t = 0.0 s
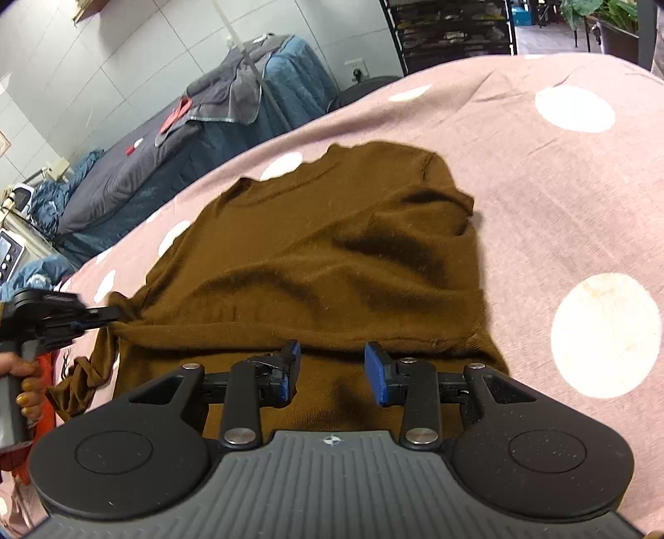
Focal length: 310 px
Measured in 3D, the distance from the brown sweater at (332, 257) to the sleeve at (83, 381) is 42.1 cm.
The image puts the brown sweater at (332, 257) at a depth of 25.0 cm.
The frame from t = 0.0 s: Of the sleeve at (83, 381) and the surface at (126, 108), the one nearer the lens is the sleeve at (83, 381).
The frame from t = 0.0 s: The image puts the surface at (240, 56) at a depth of 75.8 cm.
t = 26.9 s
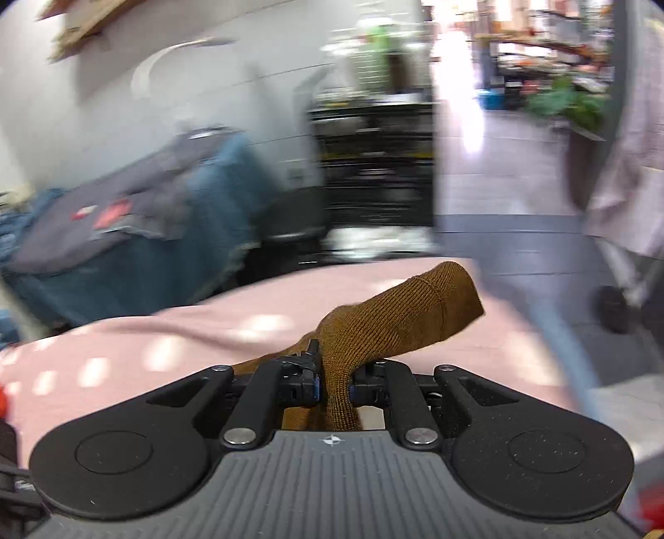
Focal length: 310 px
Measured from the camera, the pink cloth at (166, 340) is 49.4 cm away.
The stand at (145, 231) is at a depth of 78.2 cm.
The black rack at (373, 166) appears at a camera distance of 85.5 cm.
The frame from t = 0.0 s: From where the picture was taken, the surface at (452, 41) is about 64.7 cm away.
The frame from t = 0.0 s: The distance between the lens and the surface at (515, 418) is 5.7 cm.
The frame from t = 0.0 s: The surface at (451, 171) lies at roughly 25.0 cm from the camera.
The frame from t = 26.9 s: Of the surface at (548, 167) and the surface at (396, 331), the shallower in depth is the surface at (396, 331).
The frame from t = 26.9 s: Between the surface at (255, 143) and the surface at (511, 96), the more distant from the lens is the surface at (511, 96).
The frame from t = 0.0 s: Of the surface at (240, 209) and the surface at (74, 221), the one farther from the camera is the surface at (74, 221).
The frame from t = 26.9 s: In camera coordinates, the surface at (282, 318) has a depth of 41.5 cm.
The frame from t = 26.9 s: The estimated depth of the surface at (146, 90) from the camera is 110.3 cm.
